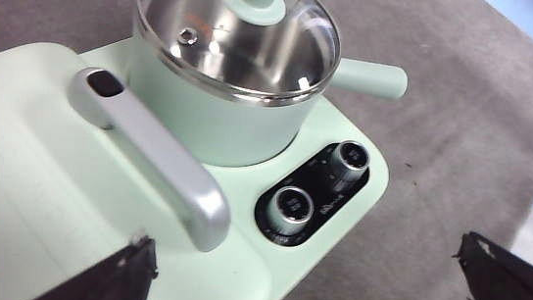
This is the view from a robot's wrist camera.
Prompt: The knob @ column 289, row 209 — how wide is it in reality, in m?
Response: 0.033 m

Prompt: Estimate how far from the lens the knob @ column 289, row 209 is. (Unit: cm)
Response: 33.8 cm

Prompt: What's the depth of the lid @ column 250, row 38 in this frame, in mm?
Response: 321 mm

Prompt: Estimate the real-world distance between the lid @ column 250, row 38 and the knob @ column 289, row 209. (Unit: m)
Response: 0.130 m

